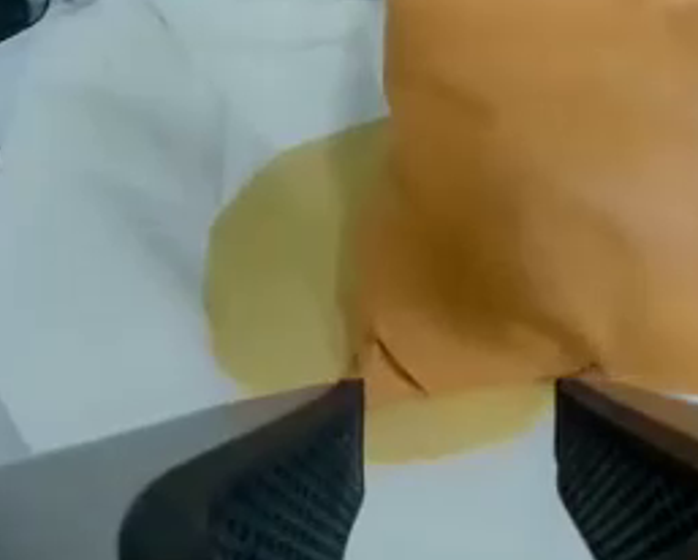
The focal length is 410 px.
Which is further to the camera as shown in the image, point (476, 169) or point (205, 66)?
point (205, 66)

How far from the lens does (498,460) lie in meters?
0.284

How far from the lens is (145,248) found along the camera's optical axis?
0.346m

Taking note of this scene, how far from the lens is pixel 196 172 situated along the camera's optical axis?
37.6 centimetres

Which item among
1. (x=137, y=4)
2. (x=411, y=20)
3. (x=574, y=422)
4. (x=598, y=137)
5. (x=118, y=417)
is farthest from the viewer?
(x=137, y=4)

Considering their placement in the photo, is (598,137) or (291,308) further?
(291,308)

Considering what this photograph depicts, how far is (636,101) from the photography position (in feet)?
0.667

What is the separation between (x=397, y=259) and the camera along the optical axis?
0.893 feet

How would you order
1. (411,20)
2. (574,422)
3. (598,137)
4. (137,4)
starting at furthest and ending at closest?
1. (137,4)
2. (411,20)
3. (598,137)
4. (574,422)

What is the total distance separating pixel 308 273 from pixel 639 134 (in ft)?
0.886

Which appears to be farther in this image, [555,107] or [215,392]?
[215,392]

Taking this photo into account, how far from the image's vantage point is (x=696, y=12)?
0.184 metres

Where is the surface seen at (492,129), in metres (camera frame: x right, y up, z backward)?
(0.088, 0.094, -0.234)

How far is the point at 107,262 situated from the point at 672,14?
0.488m

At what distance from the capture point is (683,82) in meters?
0.193

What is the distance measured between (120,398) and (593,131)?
0.383 meters

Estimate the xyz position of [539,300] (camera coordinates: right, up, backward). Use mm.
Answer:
(109, -15, -224)

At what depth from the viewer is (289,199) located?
14.92 inches

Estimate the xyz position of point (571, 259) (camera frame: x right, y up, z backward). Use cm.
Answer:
(12.8, 0.8, -21.5)

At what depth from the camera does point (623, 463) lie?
66 millimetres

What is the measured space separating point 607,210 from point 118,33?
19.22 inches

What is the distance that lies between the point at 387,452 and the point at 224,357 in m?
0.140

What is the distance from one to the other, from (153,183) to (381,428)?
276 mm
